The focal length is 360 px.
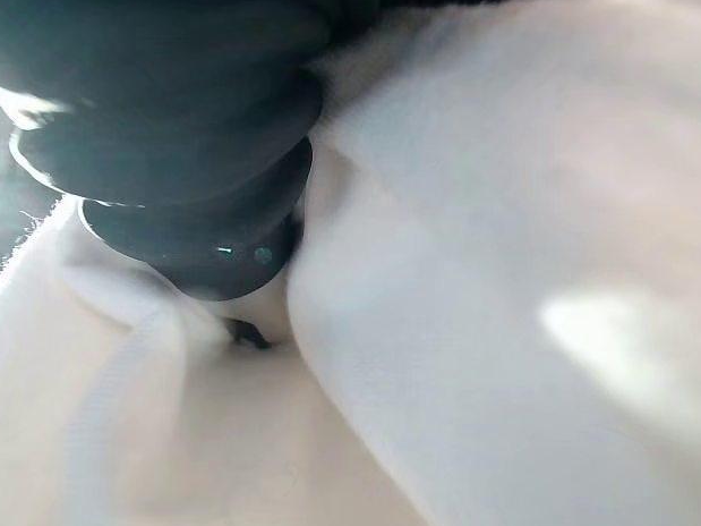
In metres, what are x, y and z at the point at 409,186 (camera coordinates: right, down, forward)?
(0.010, -0.013, 0.062)

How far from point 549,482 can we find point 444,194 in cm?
4.6

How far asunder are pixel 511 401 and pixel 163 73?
0.07 metres

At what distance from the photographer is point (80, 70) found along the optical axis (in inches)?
1.64

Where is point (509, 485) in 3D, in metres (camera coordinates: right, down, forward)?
(0.024, 0.034, 0.054)

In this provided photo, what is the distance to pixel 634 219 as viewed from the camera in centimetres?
5.0

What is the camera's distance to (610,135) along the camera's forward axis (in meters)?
0.05

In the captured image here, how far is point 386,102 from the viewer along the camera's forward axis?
0.06 meters

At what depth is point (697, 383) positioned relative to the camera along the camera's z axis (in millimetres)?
47

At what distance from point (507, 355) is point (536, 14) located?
1.94 inches

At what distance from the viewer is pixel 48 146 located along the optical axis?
5.0 cm

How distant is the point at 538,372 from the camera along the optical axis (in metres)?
0.06

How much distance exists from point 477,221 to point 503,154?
1.0cm

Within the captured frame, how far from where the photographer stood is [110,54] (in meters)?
0.04

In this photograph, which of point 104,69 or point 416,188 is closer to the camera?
point 104,69
